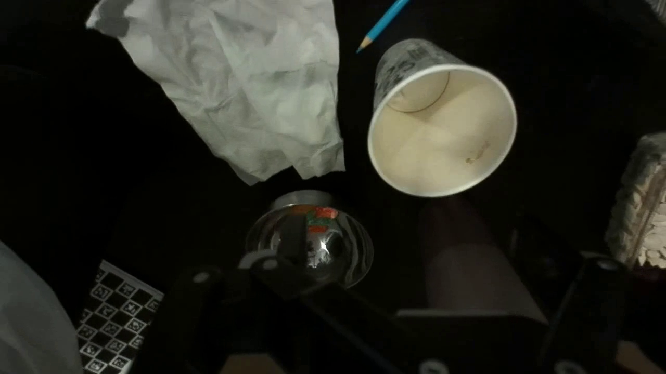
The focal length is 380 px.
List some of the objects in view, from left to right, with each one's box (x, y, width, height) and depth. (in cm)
black white checkered board: [77, 261, 86, 113]; 48.3 cm
crumpled white paper: [86, 0, 258, 184]; 31.1 cm
shiny metal bowl: [246, 190, 128, 97]; 39.0 cm

